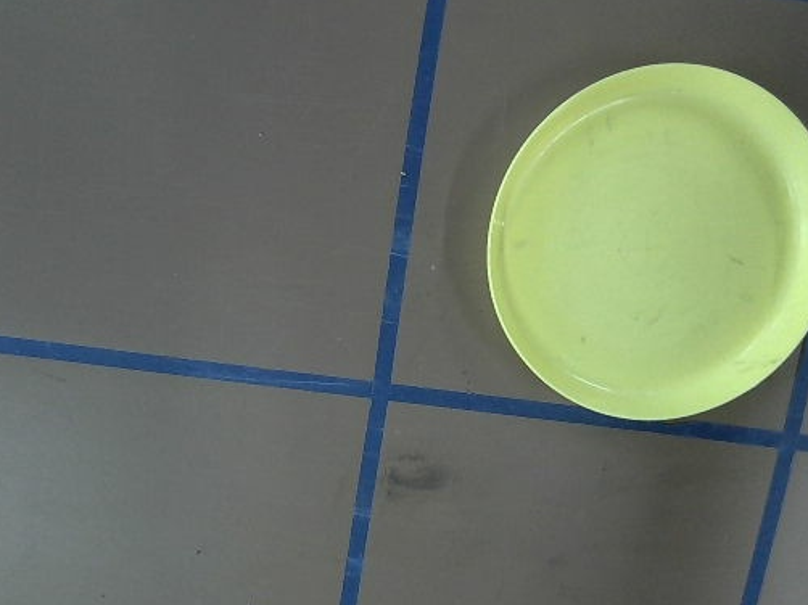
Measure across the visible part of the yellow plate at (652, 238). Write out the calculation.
Real size ≈ 18.6 cm
Edge pixels: (649, 65), (649, 420)
Size in pixels = 420 - 65 = 355 px
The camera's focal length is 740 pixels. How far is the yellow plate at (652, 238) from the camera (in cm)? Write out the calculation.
Distance from the camera = focal length · real size / size in pixels = 740 · 18.6 / 355 = 38.8 cm
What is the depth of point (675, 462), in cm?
42.8
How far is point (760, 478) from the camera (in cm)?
42.9
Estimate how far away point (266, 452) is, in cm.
42.9
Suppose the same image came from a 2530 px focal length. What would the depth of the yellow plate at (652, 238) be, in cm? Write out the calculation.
Distance from the camera = focal length · real size / size in pixels = 2530 · 18.6 / 355 = 132.6 cm
